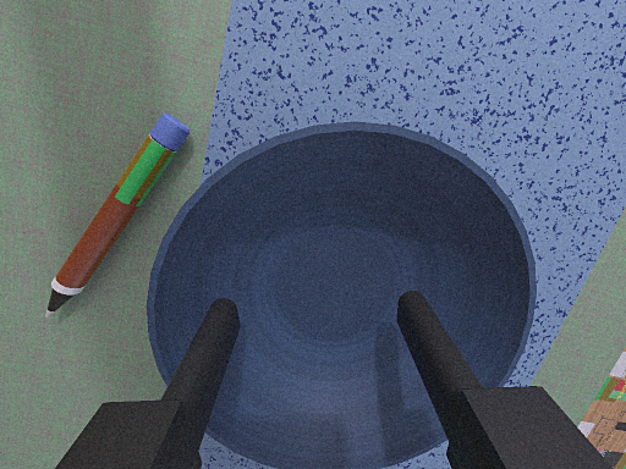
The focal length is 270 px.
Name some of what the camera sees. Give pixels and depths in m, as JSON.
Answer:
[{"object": "marker", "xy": [117, 209], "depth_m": 0.132}, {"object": "bowl", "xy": [336, 286], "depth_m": 0.159}]

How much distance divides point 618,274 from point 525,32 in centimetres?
16.0

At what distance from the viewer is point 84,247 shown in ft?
0.445

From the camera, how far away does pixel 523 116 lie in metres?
0.146

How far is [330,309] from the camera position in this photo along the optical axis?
0.534 ft

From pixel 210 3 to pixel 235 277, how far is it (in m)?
0.132

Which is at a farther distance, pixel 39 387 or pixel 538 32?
pixel 39 387

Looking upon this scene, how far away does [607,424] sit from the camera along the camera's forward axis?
1315 millimetres

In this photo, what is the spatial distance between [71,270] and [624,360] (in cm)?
195.2

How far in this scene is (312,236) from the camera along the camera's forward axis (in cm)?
15.1

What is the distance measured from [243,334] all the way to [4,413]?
166 mm

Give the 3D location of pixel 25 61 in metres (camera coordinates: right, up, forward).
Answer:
(-0.134, 0.080, 0.126)

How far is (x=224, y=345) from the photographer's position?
0.361 ft

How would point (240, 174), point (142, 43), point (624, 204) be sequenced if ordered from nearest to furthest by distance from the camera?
point (240, 174) → point (142, 43) → point (624, 204)

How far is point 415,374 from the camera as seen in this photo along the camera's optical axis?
15.9 centimetres

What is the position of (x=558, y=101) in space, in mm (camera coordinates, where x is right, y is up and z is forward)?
(131, 71, 146)

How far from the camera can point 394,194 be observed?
0.136 metres
